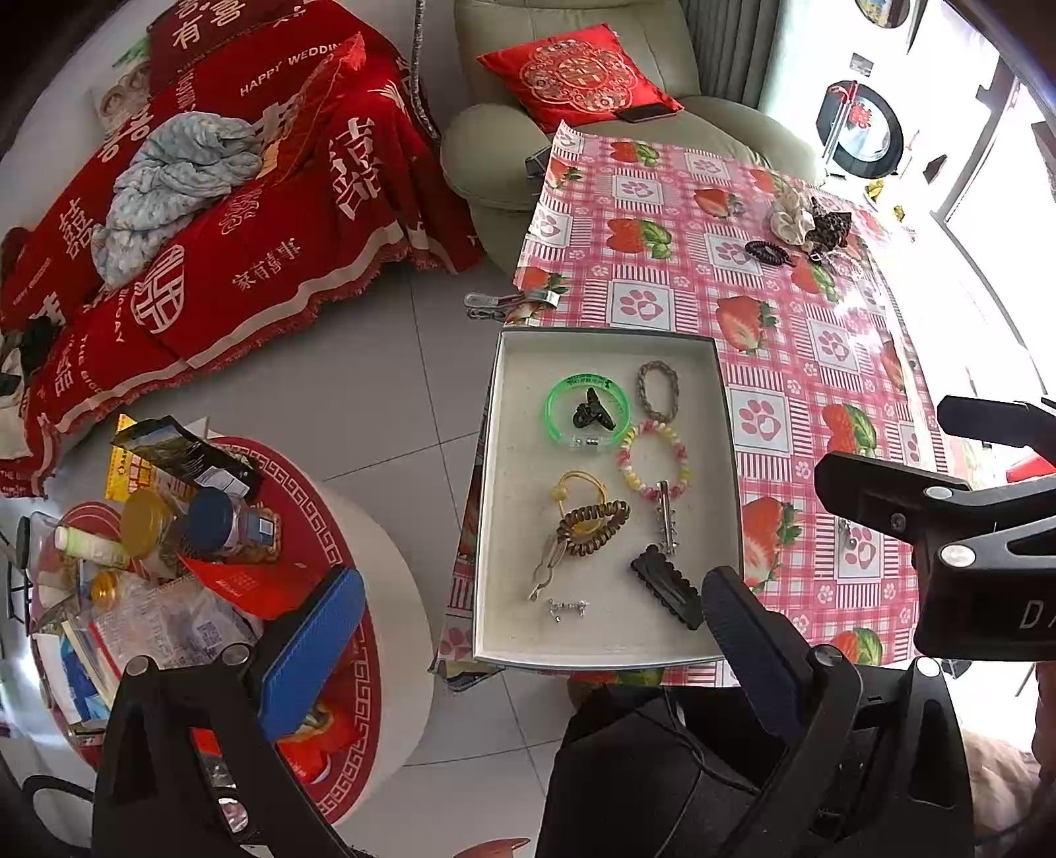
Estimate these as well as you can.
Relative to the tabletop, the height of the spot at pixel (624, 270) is zero inches.
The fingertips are eight inches off the tabletop.
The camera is fourteen inches above the tabletop.
